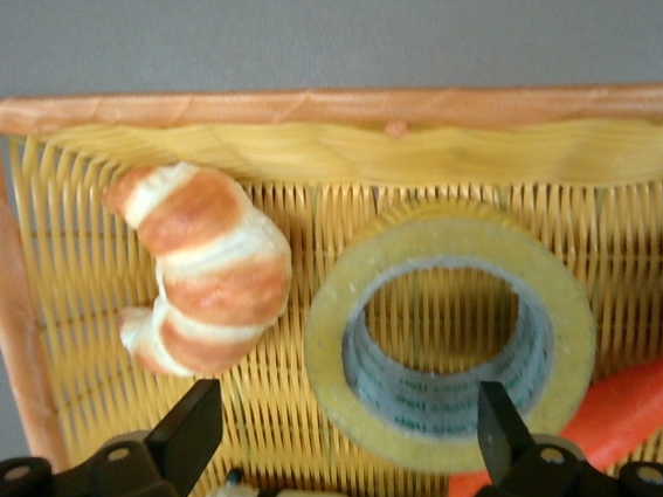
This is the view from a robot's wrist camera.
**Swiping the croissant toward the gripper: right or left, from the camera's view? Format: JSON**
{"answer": "right"}

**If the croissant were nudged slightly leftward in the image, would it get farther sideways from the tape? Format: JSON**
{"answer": "yes"}

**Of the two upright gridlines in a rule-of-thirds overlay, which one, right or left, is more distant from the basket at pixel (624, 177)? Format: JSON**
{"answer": "left"}

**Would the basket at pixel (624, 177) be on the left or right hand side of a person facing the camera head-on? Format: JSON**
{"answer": "left"}

